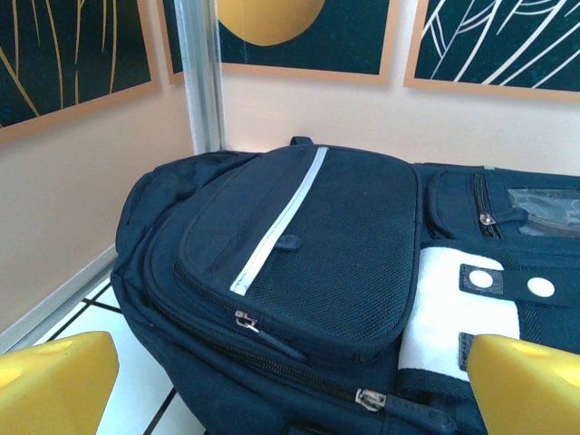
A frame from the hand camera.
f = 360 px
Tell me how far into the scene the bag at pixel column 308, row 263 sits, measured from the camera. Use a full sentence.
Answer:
The camera's distance to the bag at pixel column 308, row 263 comes out to 230 millimeters.
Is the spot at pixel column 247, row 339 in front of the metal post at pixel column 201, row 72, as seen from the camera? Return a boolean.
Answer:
true
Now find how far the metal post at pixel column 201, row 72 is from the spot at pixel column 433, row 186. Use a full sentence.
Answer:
The estimated distance from the metal post at pixel column 201, row 72 to the spot at pixel column 433, row 186 is 333 millimeters.
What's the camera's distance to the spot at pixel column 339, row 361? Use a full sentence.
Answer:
The distance between the lens and the spot at pixel column 339, row 361 is 188 millimeters.
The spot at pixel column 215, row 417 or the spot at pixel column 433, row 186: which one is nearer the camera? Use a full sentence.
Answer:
When the spot at pixel column 215, row 417 and the spot at pixel column 433, row 186 are compared by distance to the camera, the closer is the spot at pixel column 215, row 417.
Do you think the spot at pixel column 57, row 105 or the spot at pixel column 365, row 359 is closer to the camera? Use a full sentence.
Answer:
Of the spot at pixel column 57, row 105 and the spot at pixel column 365, row 359, the lower depth value goes to the spot at pixel column 365, row 359.
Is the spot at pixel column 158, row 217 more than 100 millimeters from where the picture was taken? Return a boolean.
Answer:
true
